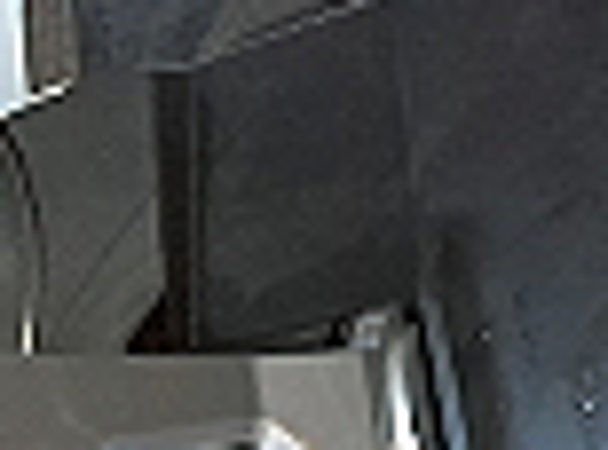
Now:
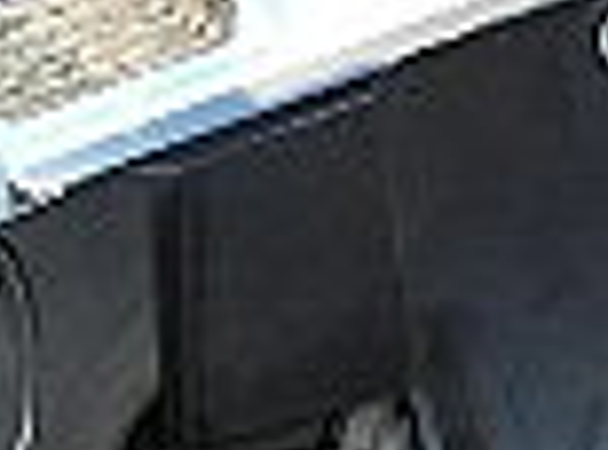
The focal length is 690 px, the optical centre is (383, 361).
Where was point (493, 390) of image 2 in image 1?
[502, 300]
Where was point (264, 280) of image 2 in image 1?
[272, 185]
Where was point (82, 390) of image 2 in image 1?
[86, 292]
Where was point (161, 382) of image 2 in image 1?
[167, 287]
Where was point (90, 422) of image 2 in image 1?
[95, 324]
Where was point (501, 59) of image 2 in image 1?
out of view
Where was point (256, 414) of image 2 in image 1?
[262, 321]
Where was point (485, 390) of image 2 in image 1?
[494, 300]
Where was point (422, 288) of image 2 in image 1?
[434, 194]
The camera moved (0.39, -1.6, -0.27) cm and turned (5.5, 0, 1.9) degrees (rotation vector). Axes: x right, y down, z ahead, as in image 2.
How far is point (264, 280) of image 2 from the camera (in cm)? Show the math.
Match in image 1: (272, 185)
Lens distortion: small
Without the rotation = (272, 185) rotated by (-5.5, 0, -1.9) degrees = (270, 258)
Disparity in y = 258 − 280 = -22 px
Pixels from centre = 258 − 361 = -103 px
Depth = (focal length × move down − pixels from centre × move ahead) / disparity = (690 × (-1.6) − (-103) × (-0.27)) / (-22) = (-1104 − 27.81) / (-22) = -1131.81 / (-22) = 51.4 cm
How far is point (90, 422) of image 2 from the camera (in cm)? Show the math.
Match in image 1: (95, 324)
Lens distortion: small
Without the rotation = (95, 324) rotated by (-5.5, 0, -1.9) degrees = (95, 400)
Disparity in y = 400 − 422 = -22 px
Pixels from centre = 400 − 361 = 39 px
Depth = (focal length × move down − pixels from centre × move ahead) / disparity = (690 × (-1.6) − 39 × (-0.27)) / (-22) = (-1104 − (-10.53)) / (-22) = -1093.47 / (-22) = 49.7 cm
